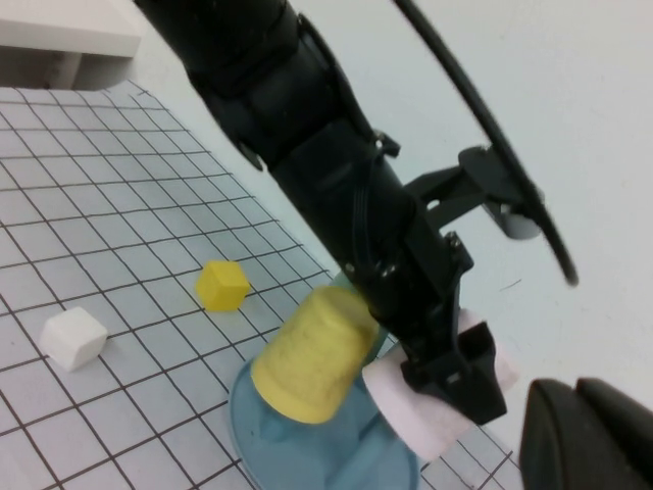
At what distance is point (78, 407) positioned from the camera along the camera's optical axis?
402 mm

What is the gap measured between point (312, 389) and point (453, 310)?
11.5 centimetres

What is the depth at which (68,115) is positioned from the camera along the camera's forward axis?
650mm

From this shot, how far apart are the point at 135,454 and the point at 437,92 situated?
0.391 m

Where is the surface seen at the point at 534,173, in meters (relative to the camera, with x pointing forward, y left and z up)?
(0.518, -0.180, 0.066)

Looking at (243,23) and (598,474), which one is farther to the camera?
(243,23)

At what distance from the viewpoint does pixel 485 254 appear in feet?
1.828

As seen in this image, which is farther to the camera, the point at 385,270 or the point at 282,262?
the point at 282,262

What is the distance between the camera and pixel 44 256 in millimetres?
489

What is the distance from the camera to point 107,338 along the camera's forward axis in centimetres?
45.7

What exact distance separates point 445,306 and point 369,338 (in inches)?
3.15

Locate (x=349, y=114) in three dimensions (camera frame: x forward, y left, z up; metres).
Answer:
(0.283, -0.014, 0.063)

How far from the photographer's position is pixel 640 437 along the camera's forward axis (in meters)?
0.090

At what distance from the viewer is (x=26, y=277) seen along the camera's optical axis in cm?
46.4

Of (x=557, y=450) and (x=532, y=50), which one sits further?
(x=532, y=50)

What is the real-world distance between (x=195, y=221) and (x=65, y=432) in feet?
0.918

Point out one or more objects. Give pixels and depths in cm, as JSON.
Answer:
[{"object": "cup", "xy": [413, 413], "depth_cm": 35.8}, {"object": "stand", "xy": [263, 434], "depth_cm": 44.7}, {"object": "yellow cube", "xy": [222, 285], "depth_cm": 51.7}]

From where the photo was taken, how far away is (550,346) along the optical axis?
1.750ft
